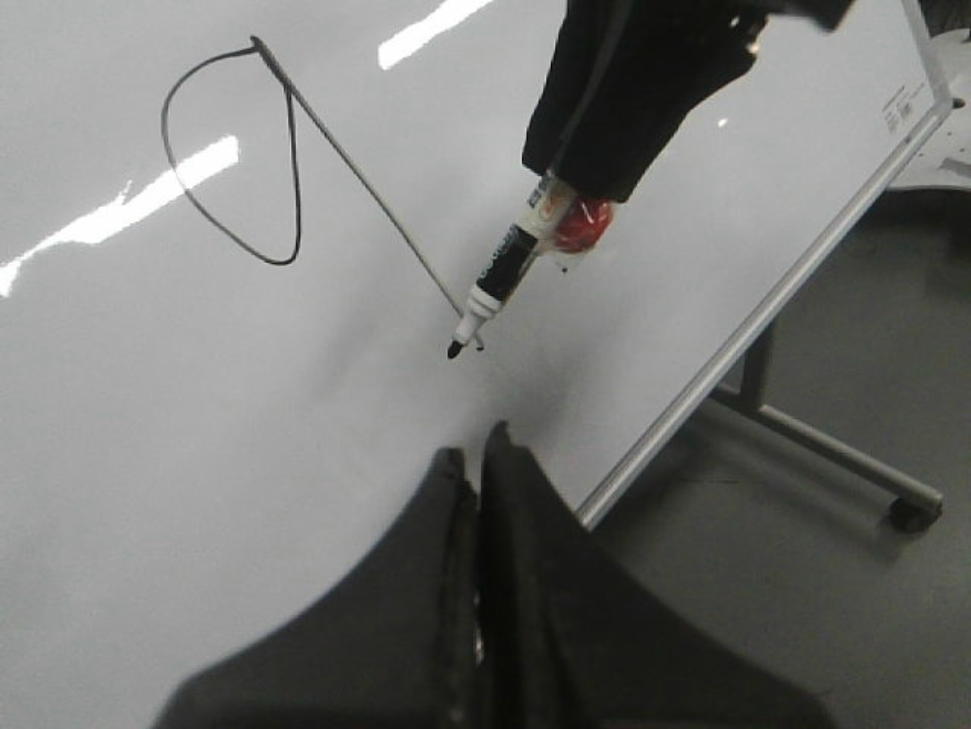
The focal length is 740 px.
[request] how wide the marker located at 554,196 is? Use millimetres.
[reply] That'd be about 13 millimetres.
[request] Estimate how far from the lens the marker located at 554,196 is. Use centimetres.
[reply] It's about 26.3 centimetres away.
